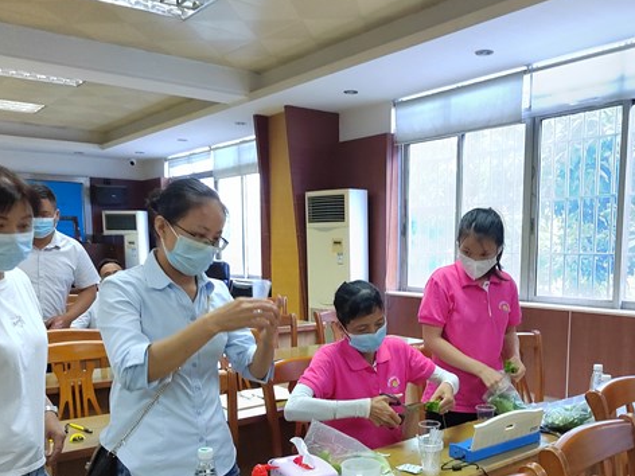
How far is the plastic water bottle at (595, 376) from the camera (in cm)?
244.5
